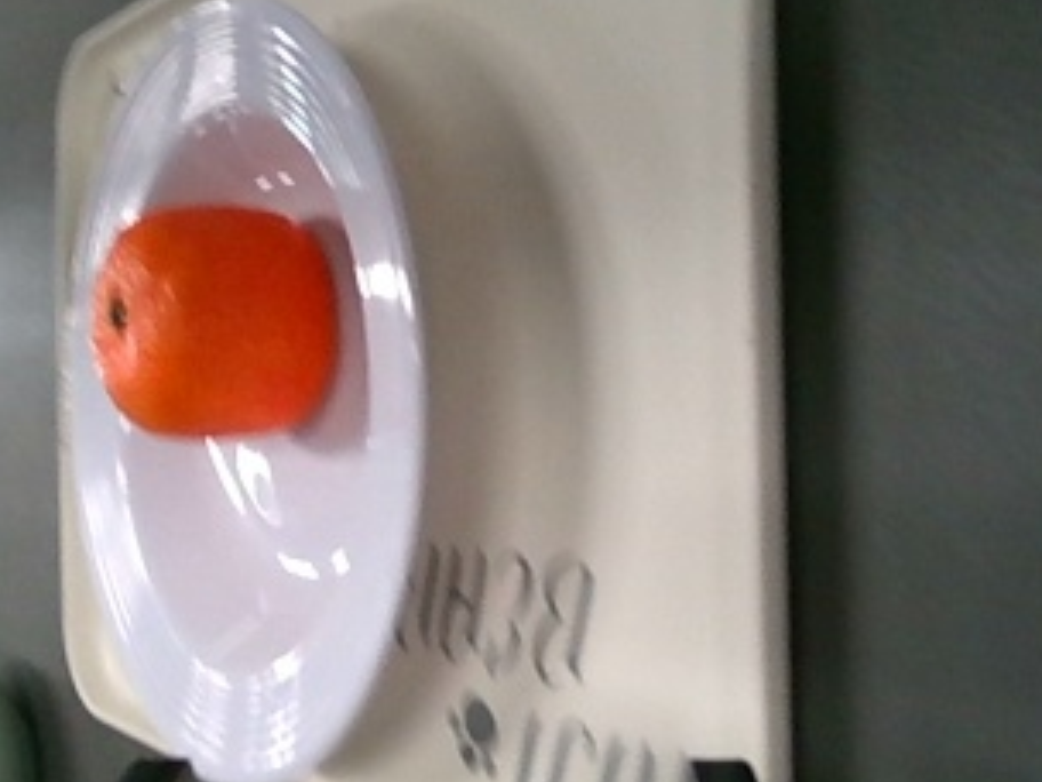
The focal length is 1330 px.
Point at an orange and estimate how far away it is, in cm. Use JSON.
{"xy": [217, 296], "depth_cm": 35.4}
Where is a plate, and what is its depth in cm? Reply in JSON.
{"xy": [248, 553], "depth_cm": 42.7}
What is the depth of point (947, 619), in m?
0.23
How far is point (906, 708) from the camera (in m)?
0.23
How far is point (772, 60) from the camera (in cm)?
25.6
